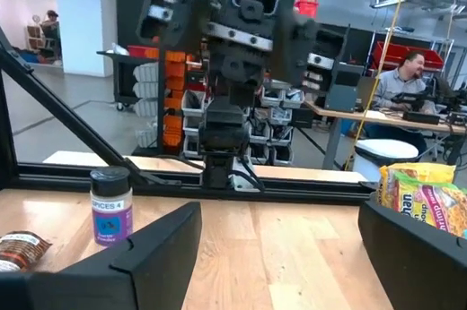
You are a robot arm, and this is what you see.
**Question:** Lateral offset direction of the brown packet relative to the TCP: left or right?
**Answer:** left

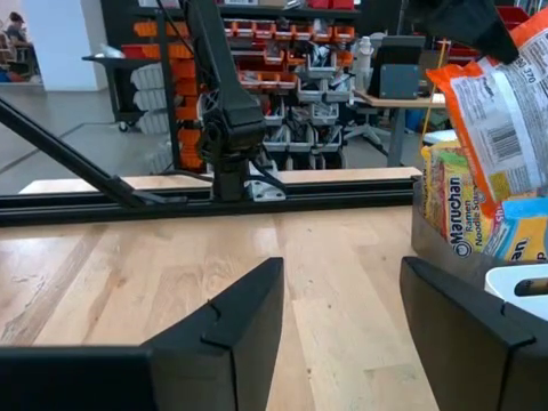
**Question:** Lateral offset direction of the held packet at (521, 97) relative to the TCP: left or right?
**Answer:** right

